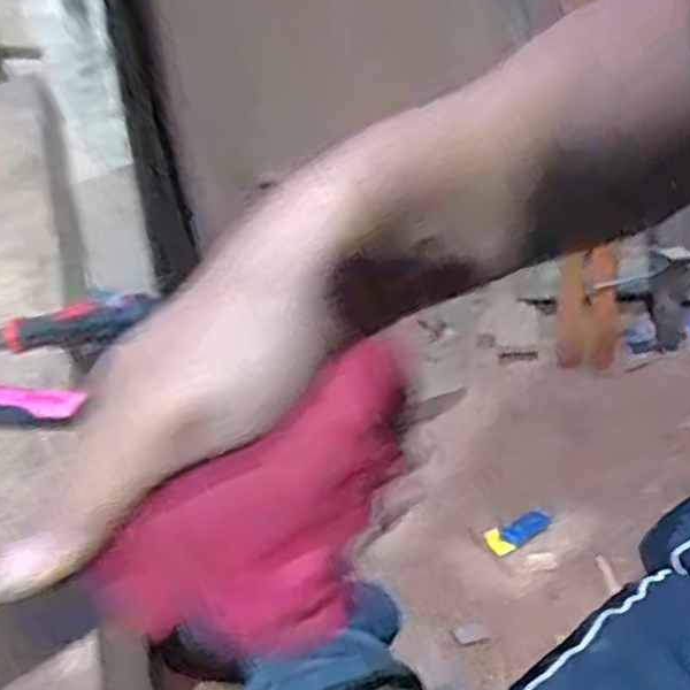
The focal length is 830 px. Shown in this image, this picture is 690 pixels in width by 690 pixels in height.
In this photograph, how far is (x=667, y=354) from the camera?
168.7 centimetres

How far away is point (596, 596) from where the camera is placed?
1.35 m

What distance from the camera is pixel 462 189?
0.991 feet

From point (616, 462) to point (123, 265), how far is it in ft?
3.18

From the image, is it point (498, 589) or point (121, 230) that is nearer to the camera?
point (498, 589)

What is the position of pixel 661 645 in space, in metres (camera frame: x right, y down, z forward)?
(0.167, 0.158, 0.399)

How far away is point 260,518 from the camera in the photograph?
245mm

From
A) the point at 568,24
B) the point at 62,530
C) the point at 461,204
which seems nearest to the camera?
the point at 62,530

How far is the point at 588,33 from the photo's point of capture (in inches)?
14.05

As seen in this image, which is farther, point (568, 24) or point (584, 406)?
point (584, 406)

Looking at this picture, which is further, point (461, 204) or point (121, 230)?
point (121, 230)

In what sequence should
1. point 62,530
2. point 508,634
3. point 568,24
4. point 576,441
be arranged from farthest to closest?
point 576,441 > point 508,634 > point 568,24 > point 62,530

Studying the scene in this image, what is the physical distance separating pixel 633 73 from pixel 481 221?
9.8 cm

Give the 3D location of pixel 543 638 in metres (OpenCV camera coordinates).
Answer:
(0.323, 0.483, 1.282)

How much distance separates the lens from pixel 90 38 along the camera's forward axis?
5.469 feet

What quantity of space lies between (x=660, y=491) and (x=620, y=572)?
0.18 meters

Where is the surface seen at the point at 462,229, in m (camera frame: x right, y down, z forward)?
(0.043, -0.039, 0.303)

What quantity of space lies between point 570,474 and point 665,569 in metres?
1.05

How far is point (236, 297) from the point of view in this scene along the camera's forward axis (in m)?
0.25

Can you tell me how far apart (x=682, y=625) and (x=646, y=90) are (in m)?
0.26

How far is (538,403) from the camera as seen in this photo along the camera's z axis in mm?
1536

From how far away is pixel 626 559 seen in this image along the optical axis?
1369mm

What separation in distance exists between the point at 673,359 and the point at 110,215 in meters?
1.10
